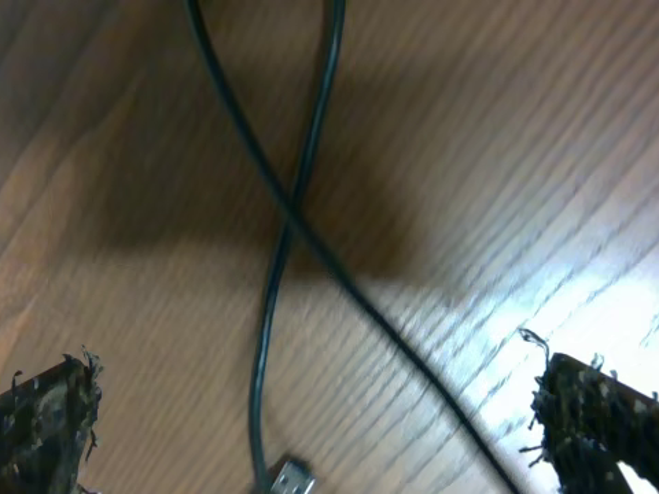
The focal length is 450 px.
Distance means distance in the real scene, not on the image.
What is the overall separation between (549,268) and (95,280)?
0.532 feet

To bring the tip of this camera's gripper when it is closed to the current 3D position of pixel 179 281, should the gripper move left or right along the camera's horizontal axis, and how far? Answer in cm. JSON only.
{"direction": "left", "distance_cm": 5.1}

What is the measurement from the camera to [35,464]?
0.250ft

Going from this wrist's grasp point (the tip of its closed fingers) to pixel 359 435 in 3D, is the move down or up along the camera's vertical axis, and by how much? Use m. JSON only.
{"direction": "down", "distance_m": 0.035}

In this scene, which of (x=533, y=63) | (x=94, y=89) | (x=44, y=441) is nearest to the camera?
(x=44, y=441)

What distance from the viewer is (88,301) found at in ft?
0.558

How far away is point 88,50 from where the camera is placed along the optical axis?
152 millimetres

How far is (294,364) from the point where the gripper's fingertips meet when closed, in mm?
68

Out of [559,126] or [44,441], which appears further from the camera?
[559,126]

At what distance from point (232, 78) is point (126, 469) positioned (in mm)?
162

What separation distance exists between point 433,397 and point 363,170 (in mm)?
82

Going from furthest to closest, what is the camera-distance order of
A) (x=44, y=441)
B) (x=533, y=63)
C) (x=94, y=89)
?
(x=94, y=89), (x=533, y=63), (x=44, y=441)

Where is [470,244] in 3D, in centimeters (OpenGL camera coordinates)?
(4.5, 0.1, -14.6)

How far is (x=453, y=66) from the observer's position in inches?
5.39

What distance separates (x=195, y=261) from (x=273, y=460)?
0.082m

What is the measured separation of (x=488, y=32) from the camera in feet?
0.439

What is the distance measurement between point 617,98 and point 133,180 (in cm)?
15.8

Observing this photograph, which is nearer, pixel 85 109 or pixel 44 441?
pixel 44 441

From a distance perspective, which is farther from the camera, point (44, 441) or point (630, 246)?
point (630, 246)

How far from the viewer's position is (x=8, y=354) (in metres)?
0.181

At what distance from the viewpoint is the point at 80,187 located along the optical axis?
0.532 feet

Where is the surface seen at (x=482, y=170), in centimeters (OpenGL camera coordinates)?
(4.8, 2.4, -14.1)

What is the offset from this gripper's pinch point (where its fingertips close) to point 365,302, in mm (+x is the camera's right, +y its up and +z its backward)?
(17, 15, -59)

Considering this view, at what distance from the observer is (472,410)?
0.155 metres

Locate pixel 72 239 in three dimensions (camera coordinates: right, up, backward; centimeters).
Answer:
(-9.9, 0.3, -16.7)

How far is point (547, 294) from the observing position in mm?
145
